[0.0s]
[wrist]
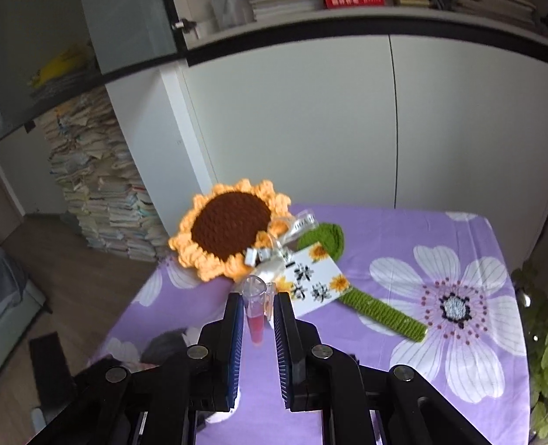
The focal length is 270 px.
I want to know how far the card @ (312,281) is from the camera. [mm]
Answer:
330 mm
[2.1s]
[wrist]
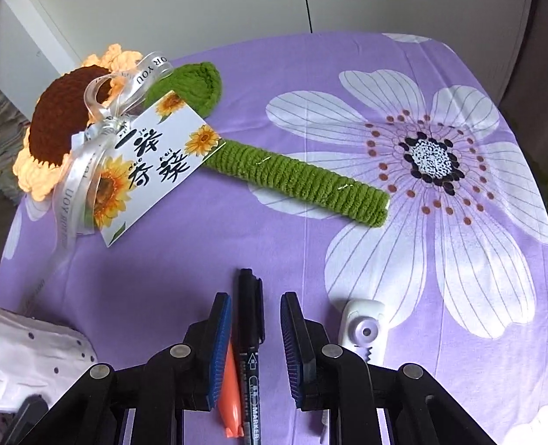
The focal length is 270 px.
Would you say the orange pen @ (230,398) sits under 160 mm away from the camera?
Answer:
yes
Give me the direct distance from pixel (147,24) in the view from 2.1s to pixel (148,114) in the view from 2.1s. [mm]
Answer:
404 mm
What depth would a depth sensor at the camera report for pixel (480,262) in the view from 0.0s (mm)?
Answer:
319 mm
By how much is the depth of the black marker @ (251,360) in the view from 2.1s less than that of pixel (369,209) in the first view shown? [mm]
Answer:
344 mm
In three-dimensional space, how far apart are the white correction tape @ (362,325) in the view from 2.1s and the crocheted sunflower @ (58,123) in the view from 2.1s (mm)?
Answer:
300 mm
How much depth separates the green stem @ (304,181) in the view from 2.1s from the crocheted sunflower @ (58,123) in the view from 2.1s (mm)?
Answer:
34 mm
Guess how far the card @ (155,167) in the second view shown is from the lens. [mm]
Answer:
172 mm
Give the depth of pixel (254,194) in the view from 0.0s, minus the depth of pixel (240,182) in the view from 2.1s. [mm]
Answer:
288 mm
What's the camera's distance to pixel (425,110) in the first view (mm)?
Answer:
503 mm
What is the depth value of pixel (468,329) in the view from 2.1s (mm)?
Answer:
117 mm
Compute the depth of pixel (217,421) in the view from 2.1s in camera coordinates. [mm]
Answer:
119 mm
